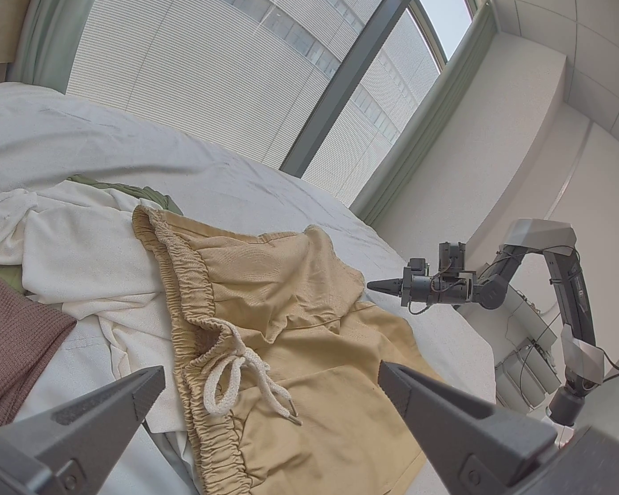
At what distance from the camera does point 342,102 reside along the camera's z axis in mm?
1313

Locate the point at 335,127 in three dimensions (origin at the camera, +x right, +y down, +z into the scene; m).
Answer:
(0.196, -0.811, 1.474)

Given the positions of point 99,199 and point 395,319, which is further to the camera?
point 395,319

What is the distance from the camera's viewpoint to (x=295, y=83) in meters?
1.212

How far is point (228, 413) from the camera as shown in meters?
0.129

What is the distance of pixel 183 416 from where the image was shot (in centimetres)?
11.3

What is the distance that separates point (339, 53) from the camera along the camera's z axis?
4.056ft

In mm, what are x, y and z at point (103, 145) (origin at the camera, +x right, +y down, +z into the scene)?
(-431, -229, 346)

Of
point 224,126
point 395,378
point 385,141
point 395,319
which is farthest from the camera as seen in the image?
point 385,141

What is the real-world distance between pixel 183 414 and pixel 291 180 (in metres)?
1.171

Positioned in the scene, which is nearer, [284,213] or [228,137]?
[284,213]

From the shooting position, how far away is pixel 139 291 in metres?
0.146

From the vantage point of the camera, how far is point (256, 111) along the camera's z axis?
1.180 m

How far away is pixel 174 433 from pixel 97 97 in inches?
48.50

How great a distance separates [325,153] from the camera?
1.572m

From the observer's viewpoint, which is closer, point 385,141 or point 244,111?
point 244,111

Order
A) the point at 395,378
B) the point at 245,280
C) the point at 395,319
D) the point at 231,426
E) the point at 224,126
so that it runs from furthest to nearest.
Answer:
the point at 224,126
the point at 395,319
the point at 245,280
the point at 231,426
the point at 395,378

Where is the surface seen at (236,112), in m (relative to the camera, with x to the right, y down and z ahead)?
(-0.379, -0.746, 1.112)

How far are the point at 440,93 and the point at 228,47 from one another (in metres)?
1.692

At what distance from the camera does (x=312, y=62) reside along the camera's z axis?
1180 mm

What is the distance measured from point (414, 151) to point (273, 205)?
68.82 inches

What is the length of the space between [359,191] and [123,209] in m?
2.006

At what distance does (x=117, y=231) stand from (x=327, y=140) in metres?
1.552
